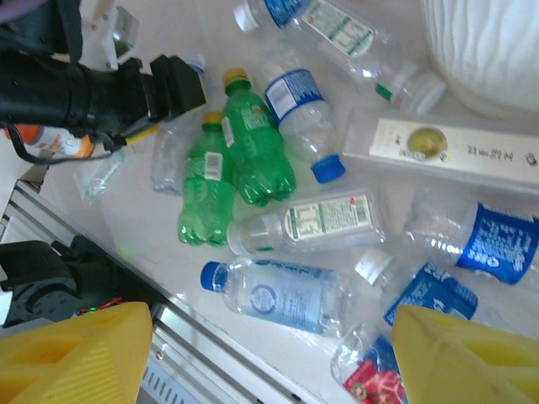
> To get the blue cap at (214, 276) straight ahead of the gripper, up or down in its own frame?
Move the gripper down.
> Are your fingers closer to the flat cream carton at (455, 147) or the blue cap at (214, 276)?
The flat cream carton is the closer one.
